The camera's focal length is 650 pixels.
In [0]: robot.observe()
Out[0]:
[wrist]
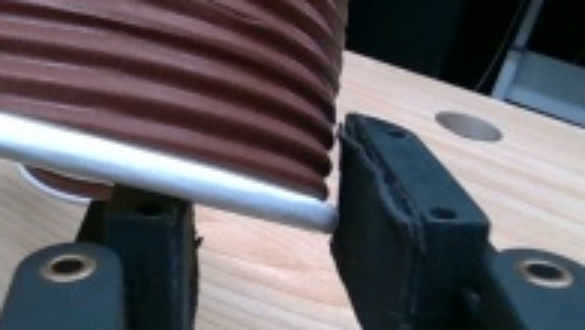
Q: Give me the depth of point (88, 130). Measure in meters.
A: 0.066 m
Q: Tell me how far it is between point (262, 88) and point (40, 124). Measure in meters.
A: 0.028 m
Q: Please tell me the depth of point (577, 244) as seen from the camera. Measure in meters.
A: 0.376 m
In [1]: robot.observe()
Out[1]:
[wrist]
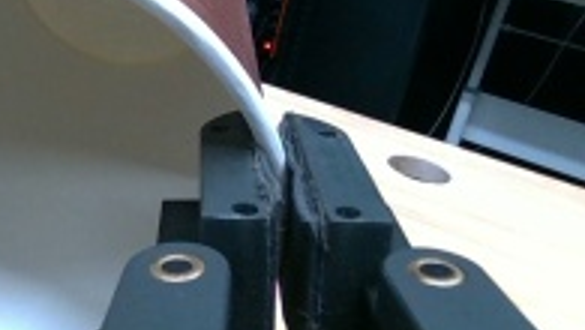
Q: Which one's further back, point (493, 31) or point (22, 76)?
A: point (493, 31)
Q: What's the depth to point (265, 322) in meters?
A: 0.082 m
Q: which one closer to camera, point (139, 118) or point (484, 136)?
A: point (139, 118)
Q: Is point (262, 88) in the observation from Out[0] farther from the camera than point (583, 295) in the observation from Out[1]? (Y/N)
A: N
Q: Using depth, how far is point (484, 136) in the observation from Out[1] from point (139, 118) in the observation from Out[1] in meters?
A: 1.860 m
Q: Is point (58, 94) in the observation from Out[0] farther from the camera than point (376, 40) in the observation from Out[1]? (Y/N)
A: N
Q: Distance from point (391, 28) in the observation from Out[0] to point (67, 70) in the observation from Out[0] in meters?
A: 1.758 m
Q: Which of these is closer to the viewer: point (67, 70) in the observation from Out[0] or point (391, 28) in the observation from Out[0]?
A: point (67, 70) in the observation from Out[0]
